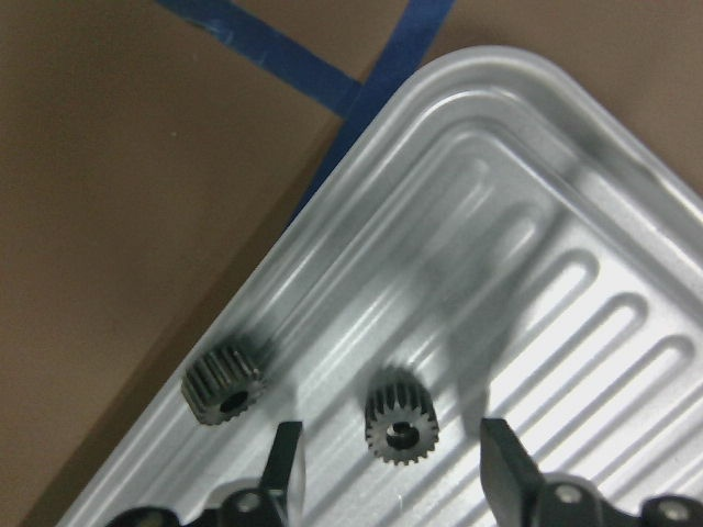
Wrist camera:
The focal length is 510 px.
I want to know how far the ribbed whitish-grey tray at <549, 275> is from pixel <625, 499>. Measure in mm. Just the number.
82

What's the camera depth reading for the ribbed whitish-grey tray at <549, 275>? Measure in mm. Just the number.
145

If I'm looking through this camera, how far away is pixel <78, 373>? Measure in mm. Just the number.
162

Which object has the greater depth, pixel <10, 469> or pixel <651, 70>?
pixel <10, 469>

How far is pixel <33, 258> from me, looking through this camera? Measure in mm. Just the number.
152

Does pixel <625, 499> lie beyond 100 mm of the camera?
Yes

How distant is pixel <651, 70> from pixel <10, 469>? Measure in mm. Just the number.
232

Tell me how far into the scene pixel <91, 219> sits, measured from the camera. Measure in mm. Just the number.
148

